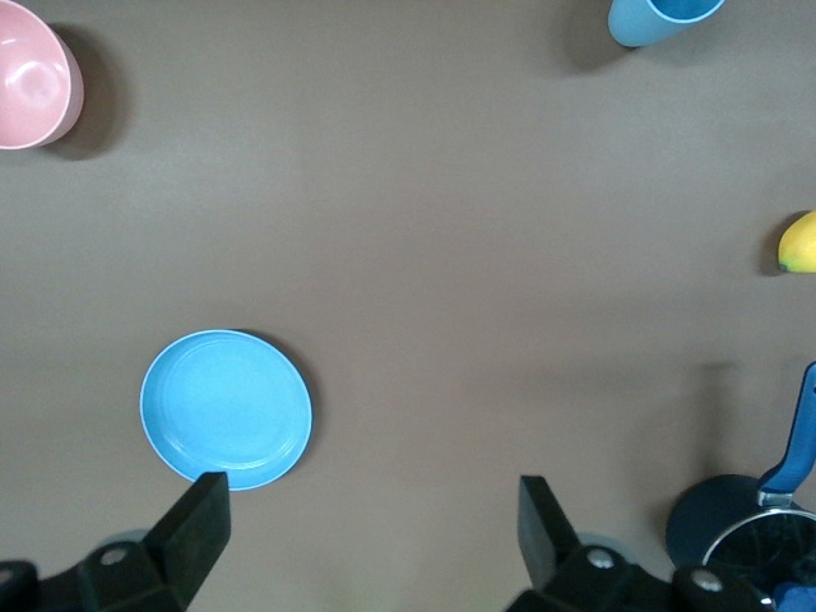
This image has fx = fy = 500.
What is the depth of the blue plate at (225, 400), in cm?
57.8
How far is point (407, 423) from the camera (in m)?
0.594
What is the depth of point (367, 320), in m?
0.568
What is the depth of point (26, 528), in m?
0.624
